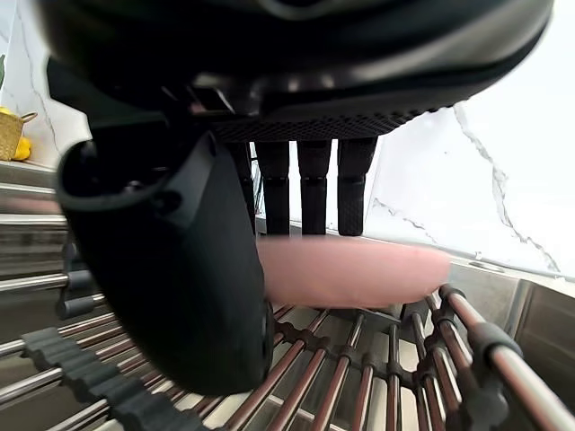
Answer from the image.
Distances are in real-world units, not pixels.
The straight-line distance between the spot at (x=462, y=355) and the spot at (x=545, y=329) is 0.18 m.
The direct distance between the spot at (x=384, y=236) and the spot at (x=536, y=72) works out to 0.28 m.
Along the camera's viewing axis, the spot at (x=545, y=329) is 0.20 m out.
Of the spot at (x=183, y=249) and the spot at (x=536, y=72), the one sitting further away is the spot at (x=536, y=72).
